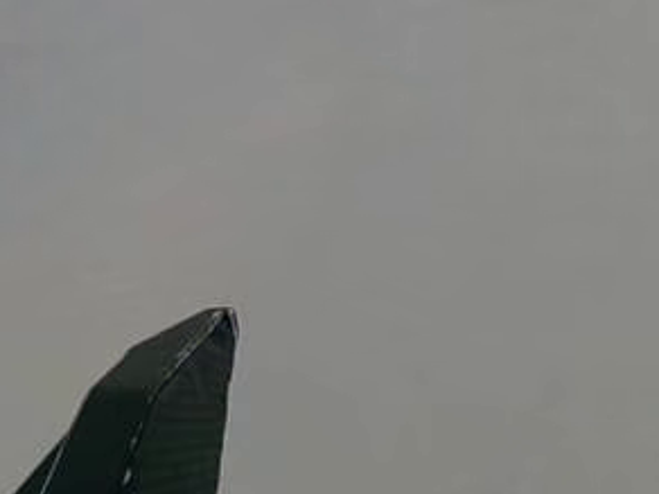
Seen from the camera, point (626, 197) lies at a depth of 24.7 cm.
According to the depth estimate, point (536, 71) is 28.2 cm from the camera.
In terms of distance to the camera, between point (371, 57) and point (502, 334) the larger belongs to point (371, 57).
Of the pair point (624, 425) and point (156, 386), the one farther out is point (624, 425).
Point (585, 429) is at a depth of 20.9 cm.
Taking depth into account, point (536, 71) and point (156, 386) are 22.3 cm apart.
